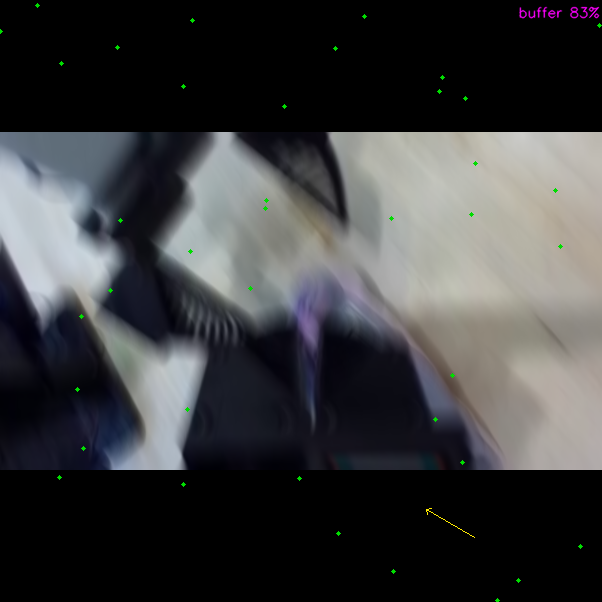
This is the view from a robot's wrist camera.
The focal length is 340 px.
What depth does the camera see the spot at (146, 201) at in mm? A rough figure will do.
204mm
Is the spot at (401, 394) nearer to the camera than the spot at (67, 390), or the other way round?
the spot at (401, 394)
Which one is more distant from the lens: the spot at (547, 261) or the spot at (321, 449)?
the spot at (547, 261)
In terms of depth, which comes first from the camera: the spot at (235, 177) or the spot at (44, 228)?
the spot at (235, 177)
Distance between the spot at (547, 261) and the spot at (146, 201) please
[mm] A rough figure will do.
292mm
